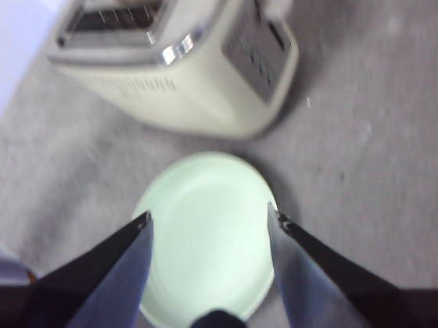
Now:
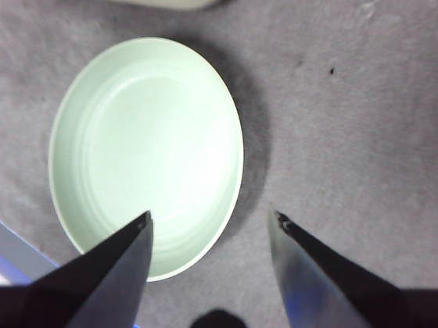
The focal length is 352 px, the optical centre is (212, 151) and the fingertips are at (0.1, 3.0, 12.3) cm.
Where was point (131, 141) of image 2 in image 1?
[191, 230]
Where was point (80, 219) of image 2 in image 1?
[150, 297]
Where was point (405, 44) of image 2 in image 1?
[391, 159]
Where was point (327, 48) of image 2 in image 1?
[337, 162]
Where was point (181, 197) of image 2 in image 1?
[228, 274]
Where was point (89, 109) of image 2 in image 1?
[160, 207]
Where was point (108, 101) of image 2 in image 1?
[175, 200]
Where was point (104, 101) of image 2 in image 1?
[172, 201]
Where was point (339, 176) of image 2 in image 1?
[353, 249]
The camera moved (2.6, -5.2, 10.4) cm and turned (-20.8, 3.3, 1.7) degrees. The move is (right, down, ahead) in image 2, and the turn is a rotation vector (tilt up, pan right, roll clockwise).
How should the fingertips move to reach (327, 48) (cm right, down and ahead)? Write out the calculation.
In image 1: (337, 162)
Lens distortion: small
With the camera's turn undone = (337, 162) rotated by (20.8, -3.3, -1.7) degrees = (319, 27)
Disparity in y = 27 - 48 = -21 px
Pixels from centre = 27 - 151 = -124 px
Depth = (focal length × move down - pixels from centre × move ahead) / disparity = (352 × (-5.2) - (-124) × 10.4) / (-21) = (-1830.4 - (-1289.6)) / (-21) = -540.8 / (-21) = 25.8 cm
Right of the camera = (x - centre x) × depth / focal length = (327 - 212) × 25.8 / 352 = 8.4 cm
Down from the camera = (y - centre y) × depth / focal length = (48 - 151) × 25.8 / 352 = -7.5 cm
From the fingertips = (right, down, depth) - fingertips = (8.4, -7.5, 25.8) - (0.1, 3.0, 12.3) = (8.3, -10.5, 13.5) cm
Would the fingertips close on that exact spot? no
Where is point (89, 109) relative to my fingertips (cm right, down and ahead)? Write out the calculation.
In image 1: (160, 207)
Lens distortion: small
With the camera's turn undone = (160, 207) rotated by (20.8, -3.3, -1.7) degrees = (138, 79)
Disparity in x = 138 - 89 = 49 px
Pixels from centre = 138 - 212 = -74 px
Depth = (focal length × move right - pixels from centre × move ahead) / disparity = (352 × 2.6 - (-74) × 10.4) / 49 = (915.2 - (-769.6)) / 49 = 1684.8 / 49 = 34.4 cm
Right of the camera = (x - centre x) × depth / focal length = (89 - 212) × 34.4 / 352 = -12.0 cm
Down from the camera = (y - centre y) × depth / focal length = (109 - 151) × 34.4 / 352 = -4.1 cm
From the fingertips = (right, down, depth) - fingertips = (-12.0, -4.1, 34.4) - (0.1, 3.0, 12.3) = (-12.1, -7.1, 22.1) cm
Would the fingertips close on that exact spot? no
